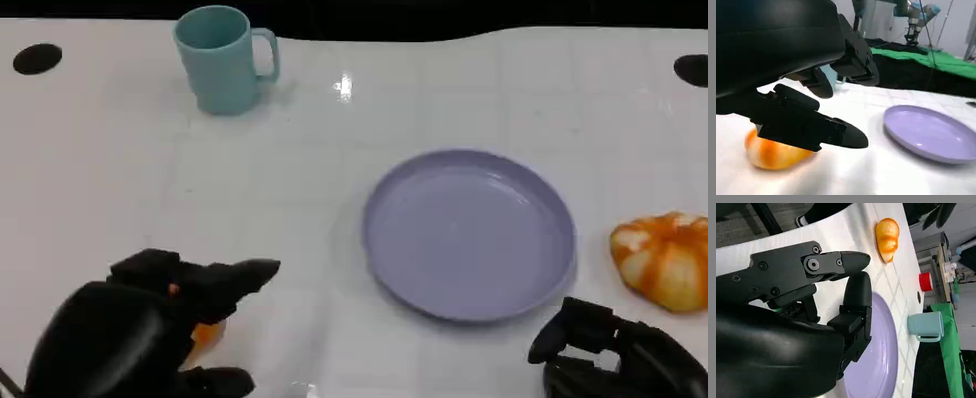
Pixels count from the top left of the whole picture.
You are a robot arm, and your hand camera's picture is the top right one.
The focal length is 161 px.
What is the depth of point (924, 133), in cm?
35.5
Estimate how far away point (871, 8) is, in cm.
163.4
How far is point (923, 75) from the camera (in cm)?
85.0
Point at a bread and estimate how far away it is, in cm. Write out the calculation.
Location: (773, 153)
Edge pixels: (745, 142), (796, 164)
Size in pixels = sqrt((796 - 745)^2 + (164 - 142)^2) = 56 px
Actual size ≈ 7.9 cm
Depth = focal length * actual size / size in pixels = 161 * 7.9 / 56 = 22.7 cm
